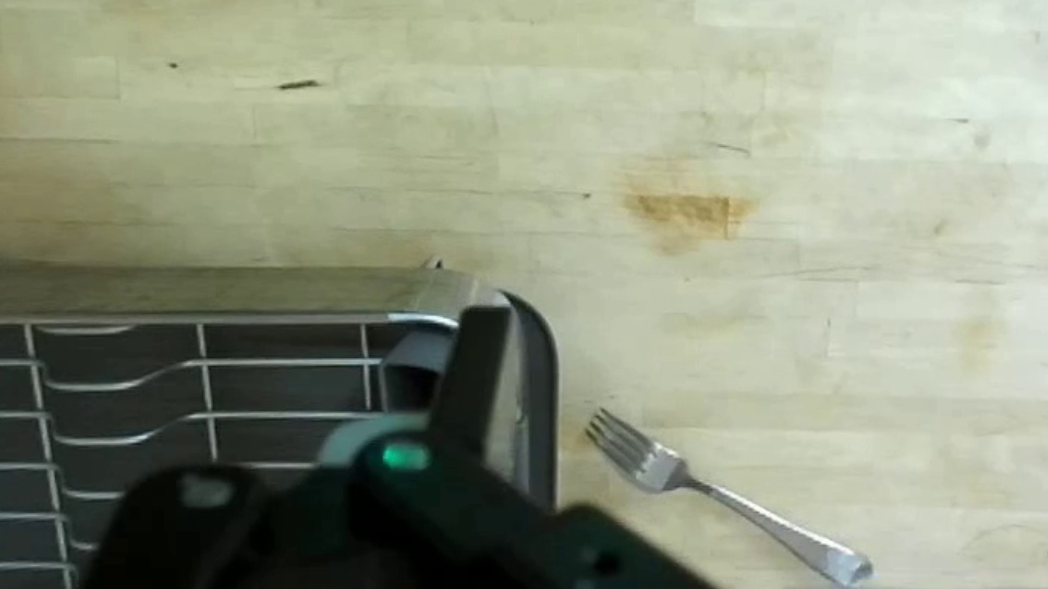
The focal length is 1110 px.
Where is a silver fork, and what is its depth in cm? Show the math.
Position in the image: (779, 521)
Edges: (588, 428), (859, 582)
Size in the image = sqrt((859 - 588)**2 + (582 - 428)**2) = 312 px
Actual size ~ 19.1 cm
Depth = focal length * actual size / size in the image = 1110 * 19.1 / 312 = 68.0 cm
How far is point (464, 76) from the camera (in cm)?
59.7
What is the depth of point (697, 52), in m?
0.590
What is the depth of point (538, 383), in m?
0.582
